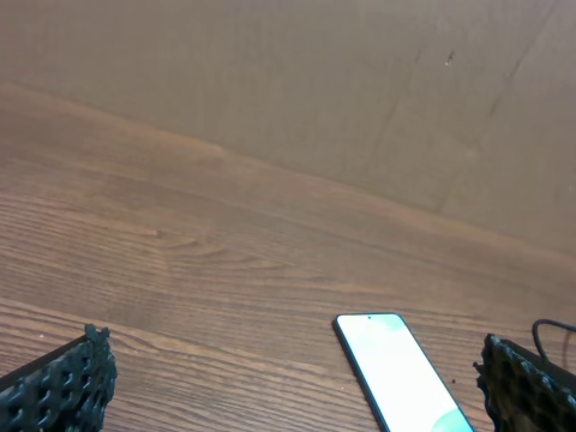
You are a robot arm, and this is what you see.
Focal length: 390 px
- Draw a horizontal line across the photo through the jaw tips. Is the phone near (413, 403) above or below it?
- below
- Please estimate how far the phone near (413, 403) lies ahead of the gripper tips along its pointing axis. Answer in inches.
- around 5.3 in
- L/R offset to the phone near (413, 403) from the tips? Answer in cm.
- 8.8 cm to the right
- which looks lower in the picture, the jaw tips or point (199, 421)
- point (199, 421)
